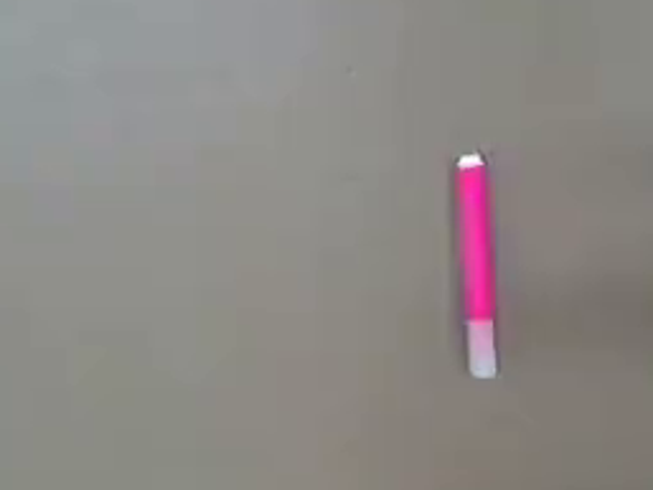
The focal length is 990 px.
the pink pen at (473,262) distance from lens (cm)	58
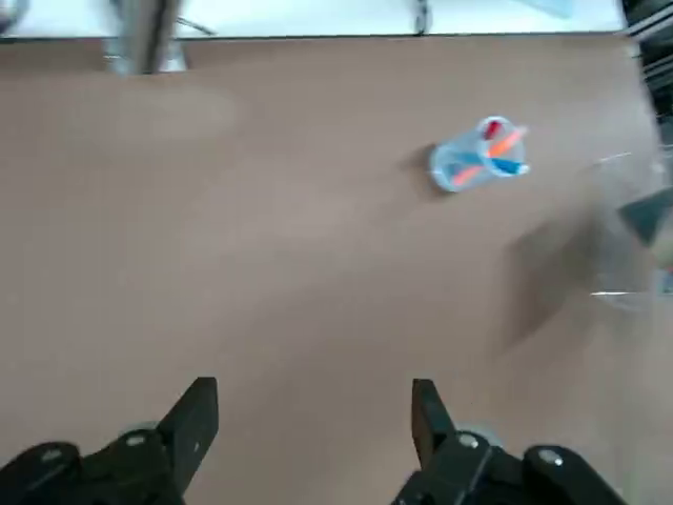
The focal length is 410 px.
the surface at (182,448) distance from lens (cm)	11
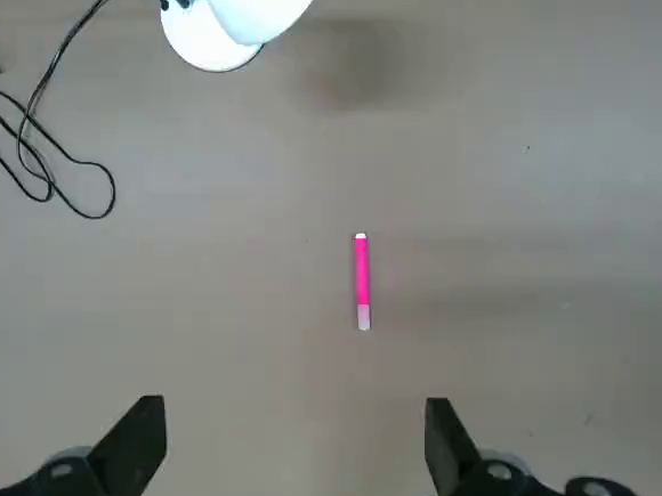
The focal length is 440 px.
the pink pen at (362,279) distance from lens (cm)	60
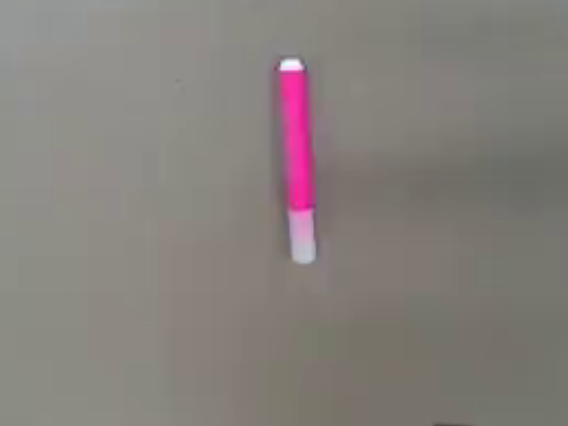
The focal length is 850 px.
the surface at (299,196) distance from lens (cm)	55
